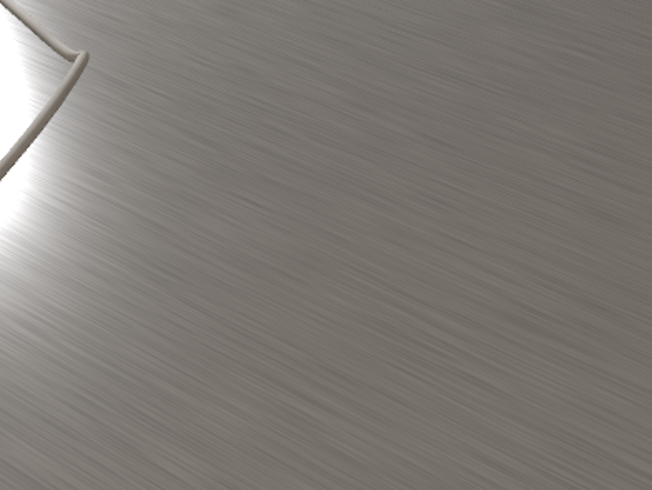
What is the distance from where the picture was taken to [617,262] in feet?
1.474

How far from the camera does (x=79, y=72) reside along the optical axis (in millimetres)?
539

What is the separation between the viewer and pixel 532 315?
0.425m

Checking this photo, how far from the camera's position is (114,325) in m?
0.418
